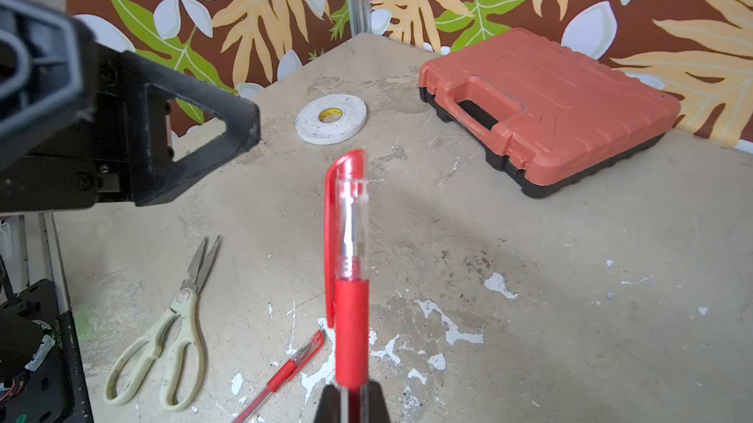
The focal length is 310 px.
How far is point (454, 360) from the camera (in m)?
0.274
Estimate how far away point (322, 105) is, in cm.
53.8
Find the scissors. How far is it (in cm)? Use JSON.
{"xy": [183, 306], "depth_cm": 34.2}
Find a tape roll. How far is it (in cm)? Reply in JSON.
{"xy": [331, 117], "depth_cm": 52.1}
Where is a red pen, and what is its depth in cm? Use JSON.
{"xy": [301, 357], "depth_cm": 29.2}
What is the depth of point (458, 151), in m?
0.429
